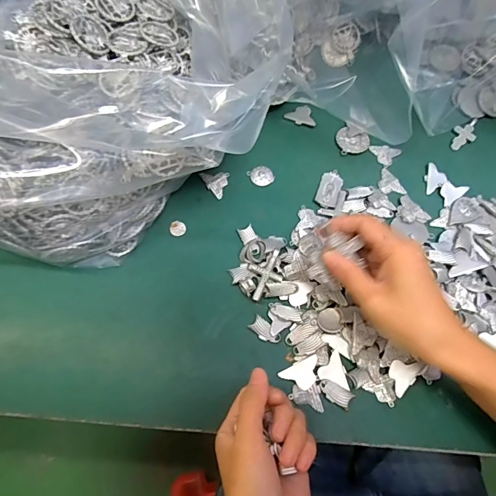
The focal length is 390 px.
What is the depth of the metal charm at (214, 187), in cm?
40.7
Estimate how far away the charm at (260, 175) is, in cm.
41.8
